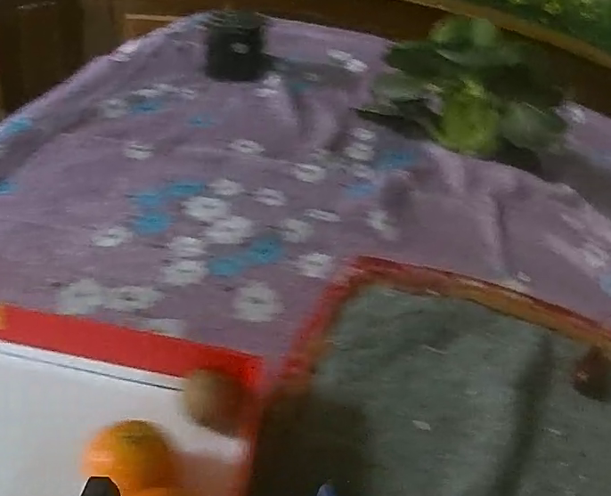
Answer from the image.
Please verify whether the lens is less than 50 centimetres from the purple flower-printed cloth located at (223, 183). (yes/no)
Yes.
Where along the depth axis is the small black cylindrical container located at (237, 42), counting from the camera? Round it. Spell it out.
Fifty centimetres.
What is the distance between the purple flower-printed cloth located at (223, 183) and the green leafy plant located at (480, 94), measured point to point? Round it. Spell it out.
Twenty-two centimetres.
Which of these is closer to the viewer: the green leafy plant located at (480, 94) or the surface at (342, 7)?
The green leafy plant located at (480, 94).
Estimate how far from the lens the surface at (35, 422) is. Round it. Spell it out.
Twenty centimetres.
